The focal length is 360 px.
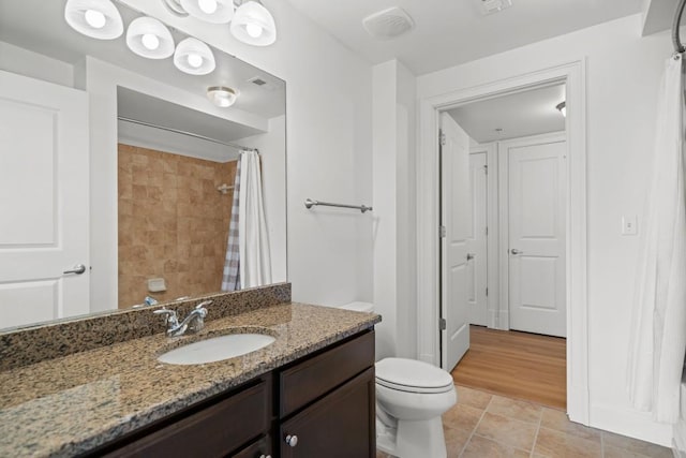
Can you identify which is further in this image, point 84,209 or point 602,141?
point 602,141

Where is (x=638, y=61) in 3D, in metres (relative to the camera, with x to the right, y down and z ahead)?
(1.57, -0.89, 1.91)

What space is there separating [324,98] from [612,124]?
5.25ft

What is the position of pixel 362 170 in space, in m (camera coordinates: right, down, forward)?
(0.13, -0.39, 2.37)

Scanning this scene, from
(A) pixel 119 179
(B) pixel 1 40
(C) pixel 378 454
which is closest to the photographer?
(B) pixel 1 40

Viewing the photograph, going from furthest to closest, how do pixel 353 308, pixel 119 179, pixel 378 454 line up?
pixel 353 308, pixel 378 454, pixel 119 179

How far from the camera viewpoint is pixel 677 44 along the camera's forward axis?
4.86ft

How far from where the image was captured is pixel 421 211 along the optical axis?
2.61 m

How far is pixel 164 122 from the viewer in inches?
50.6

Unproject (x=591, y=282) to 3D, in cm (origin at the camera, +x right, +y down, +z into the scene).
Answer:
(140, 30, 203)

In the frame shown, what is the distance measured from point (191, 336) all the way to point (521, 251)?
12.2 feet

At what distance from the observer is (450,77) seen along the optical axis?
8.32 ft

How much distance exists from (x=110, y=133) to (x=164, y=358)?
715mm

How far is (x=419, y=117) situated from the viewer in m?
2.66

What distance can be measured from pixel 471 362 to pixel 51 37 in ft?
10.6

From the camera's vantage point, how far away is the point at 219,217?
1.46 metres

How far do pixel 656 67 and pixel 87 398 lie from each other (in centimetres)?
270

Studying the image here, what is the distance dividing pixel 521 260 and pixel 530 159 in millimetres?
1102

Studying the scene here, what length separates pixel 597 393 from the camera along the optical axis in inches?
79.1

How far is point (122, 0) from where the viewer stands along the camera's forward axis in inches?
46.3

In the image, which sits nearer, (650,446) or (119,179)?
(119,179)

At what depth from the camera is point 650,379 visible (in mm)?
1512

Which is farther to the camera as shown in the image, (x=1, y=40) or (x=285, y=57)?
(x=285, y=57)
